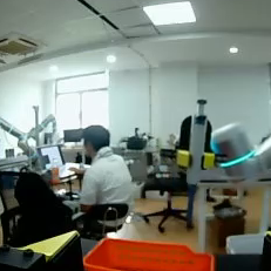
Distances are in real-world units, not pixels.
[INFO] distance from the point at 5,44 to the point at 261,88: 16.5 feet.
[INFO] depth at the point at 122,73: 18.0 feet.
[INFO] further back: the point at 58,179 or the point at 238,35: The point at 238,35.
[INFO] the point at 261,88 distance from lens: 15.7 feet.
